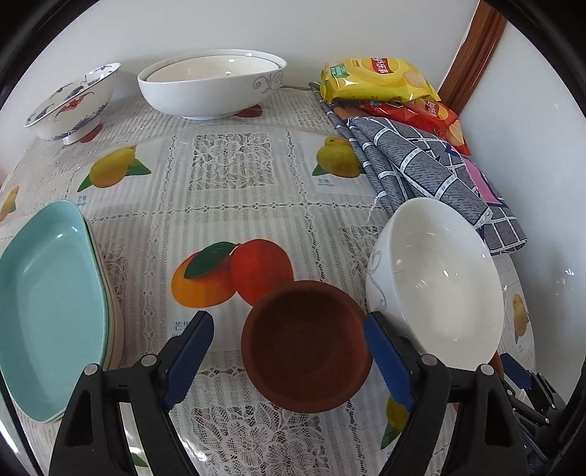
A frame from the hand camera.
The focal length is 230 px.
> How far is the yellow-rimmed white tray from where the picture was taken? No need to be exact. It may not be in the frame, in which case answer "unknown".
unknown
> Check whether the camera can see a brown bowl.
Yes.
